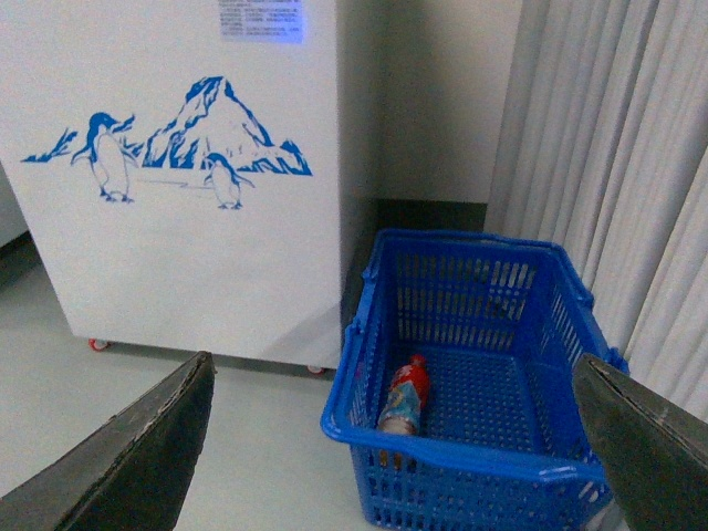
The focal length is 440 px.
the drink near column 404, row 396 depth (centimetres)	69.3
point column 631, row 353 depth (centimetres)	53.3
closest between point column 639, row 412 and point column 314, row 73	point column 639, row 412
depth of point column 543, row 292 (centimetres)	70.7
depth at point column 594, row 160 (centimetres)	60.3
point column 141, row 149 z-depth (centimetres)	56.0
